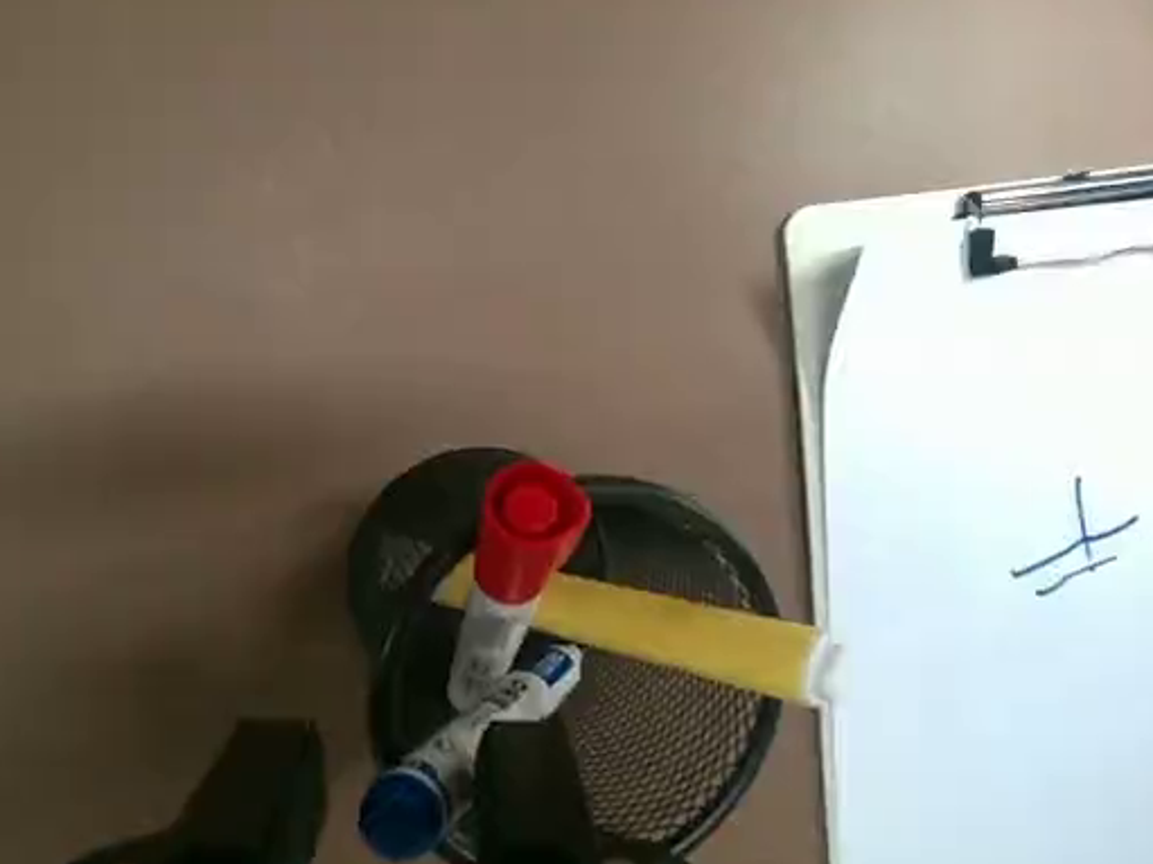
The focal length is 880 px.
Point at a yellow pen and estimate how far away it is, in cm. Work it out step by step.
Location: (657, 630)
Endpoints: (680, 669), (695, 603)
Apparent size = √((695 - 680)² + (669 - 603)²) = 68 px
True size ≈ 1.4 cm
Distance from the camera = focal length · true size / apparent size = 880 · 1.4 / 68 = 18.1 cm
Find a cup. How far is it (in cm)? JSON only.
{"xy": [691, 716], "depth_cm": 20.8}
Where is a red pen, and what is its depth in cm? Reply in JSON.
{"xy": [511, 553], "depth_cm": 14.7}
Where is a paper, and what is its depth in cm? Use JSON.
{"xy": [996, 684], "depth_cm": 31.8}
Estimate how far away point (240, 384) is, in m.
0.247
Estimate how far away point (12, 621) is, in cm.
24.2
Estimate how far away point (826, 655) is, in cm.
16.9
